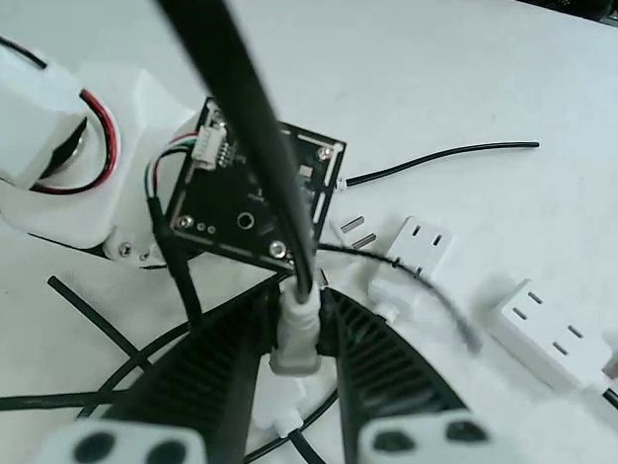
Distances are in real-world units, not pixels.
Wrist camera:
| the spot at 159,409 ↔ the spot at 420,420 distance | 0.05 m |
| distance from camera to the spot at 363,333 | 0.11 m |
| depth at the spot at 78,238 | 0.14 m |
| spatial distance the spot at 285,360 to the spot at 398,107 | 0.23 m |
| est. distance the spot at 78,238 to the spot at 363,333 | 0.10 m |
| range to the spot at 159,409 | 0.08 m |
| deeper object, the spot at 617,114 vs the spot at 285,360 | The spot at 617,114 |
